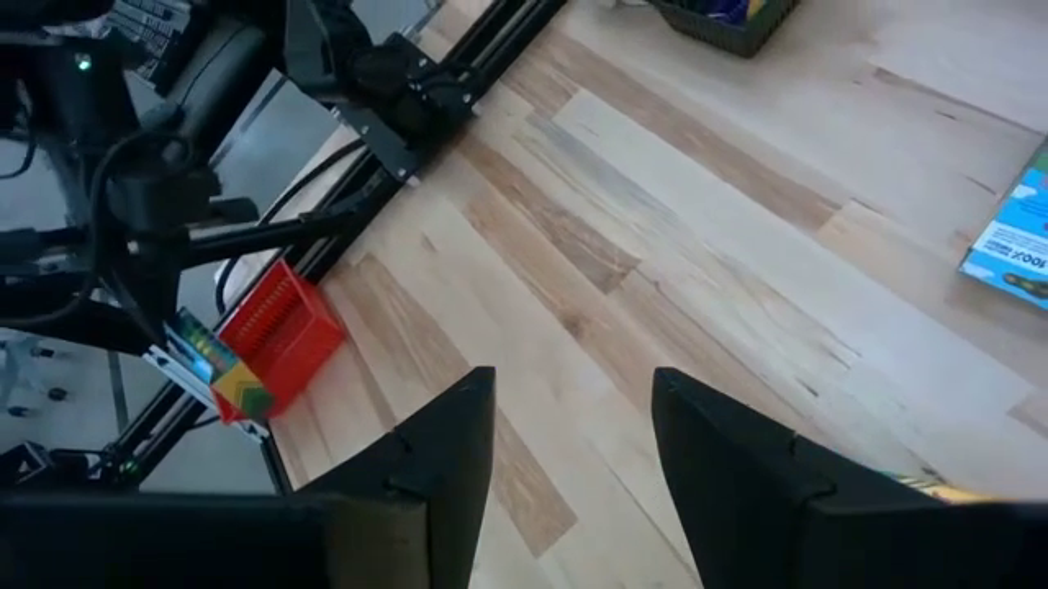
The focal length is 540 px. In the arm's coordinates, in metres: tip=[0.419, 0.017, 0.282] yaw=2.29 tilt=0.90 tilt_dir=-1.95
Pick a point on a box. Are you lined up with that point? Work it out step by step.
Box: at (1006, 260)
Spot straight below the gripper: (766, 484)
Error right in the picture: about 0.148 m
Error up in the picture: about 0.113 m
Picture right, in the arm's axes = (cos(yaw), sin(yaw)) = (cos(2.29), sin(2.29)) = (-0.659, 0.752)
Picture up, in the arm's axes = (-sin(yaw), cos(yaw)) = (-0.752, -0.659)
Move = error right * picture right + error up * picture up = 0.148 * (-0.659, 0.752) + 0.113 * (-0.752, -0.659) = (-0.183, 0.037) m
Target = tip + move = (0.419, 0.017) + (-0.183, 0.037) = (0.236, 0.054) m
Distance to move = sqrt((-0.183)^2 + 0.037^2) = 0.187 m
Lined up (within 0.02 m)? 0.187 >= 0.02, so no
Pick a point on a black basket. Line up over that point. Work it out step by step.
Black basket: at (740, 40)
Spot straight below the gripper: (766, 484)
Error right in the picture: about 0.041 m, ignoring height (the point only appears left of the landing spot because of the viewpoint)
Error up in the picture: about 0.335 m
Picture right, in the arm's axes = (cos(yaw), sin(yaw)) = (cos(2.29), sin(2.29)) = (-0.659, 0.752)
Picture up, in the arm's axes = (-sin(yaw), cos(yaw)) = (-0.752, -0.659)
Move = error right * picture right + error up * picture up = 0.041 * (-0.659, 0.752) + 0.335 * (-0.752, -0.659) = (-0.279, -0.190) m
Target = tip + move = (0.419, 0.017) + (-0.279, -0.190) = (0.140, -0.173) m
Distance to move = sqrt((-0.279)^2 + (-0.190)^2) = 0.338 m
Already lined up (within 0.02 m)? 0.338 >= 0.02, so no
